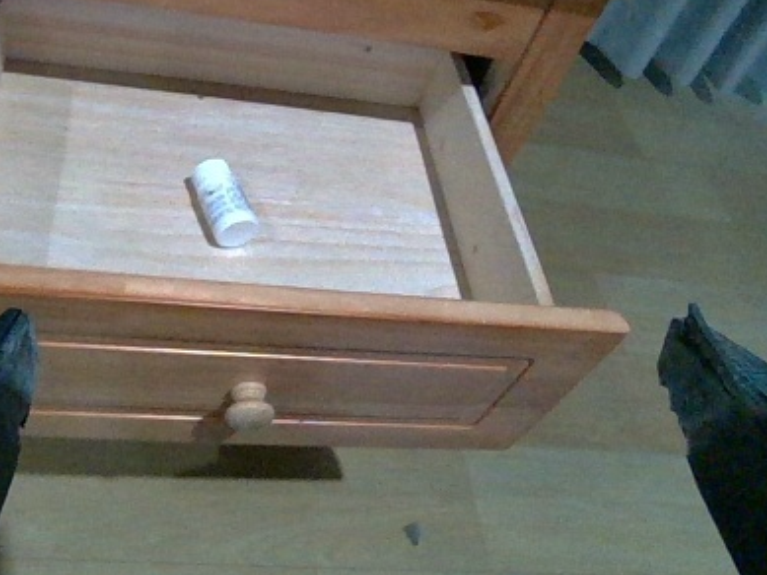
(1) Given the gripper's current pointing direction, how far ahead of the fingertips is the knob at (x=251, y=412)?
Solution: Close to 19.2 cm.
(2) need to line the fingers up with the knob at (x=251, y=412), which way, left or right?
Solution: Going by the photo, left.
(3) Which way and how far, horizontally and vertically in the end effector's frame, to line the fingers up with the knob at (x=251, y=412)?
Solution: It's 2.0 cm to the left and 21.5 cm down in the gripper's frame.
